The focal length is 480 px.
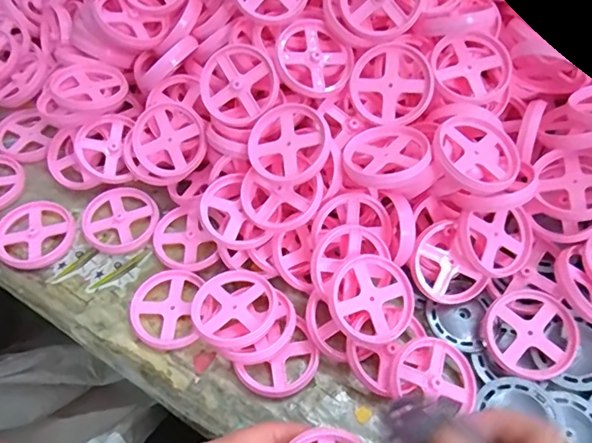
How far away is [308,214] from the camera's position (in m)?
0.367

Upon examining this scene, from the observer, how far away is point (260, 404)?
34.9 cm

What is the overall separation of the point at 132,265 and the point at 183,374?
0.109 m

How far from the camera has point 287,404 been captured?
35.1cm

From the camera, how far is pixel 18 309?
0.978 m

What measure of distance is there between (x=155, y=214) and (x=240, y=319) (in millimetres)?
134

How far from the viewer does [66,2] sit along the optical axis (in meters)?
0.538

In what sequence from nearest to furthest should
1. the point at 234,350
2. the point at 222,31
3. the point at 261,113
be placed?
the point at 234,350 → the point at 261,113 → the point at 222,31

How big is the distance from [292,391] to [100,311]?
0.167 m

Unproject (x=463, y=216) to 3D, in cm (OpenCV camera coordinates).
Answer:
(13.0, -0.4, 37.5)

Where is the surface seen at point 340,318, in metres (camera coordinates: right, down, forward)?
(0.032, 0.069, 0.346)

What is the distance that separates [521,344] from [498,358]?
20 mm

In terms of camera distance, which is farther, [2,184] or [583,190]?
[2,184]

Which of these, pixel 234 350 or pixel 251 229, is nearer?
pixel 234 350

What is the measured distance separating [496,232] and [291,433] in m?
0.217

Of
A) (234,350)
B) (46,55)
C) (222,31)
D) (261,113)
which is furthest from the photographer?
(46,55)

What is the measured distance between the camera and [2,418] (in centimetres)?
56.6

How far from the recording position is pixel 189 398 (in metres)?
0.355

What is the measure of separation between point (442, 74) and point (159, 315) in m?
0.301

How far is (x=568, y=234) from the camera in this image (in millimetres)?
374

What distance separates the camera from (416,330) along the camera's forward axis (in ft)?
1.204

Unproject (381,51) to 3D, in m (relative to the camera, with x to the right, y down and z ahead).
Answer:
(0.070, -0.138, 0.393)
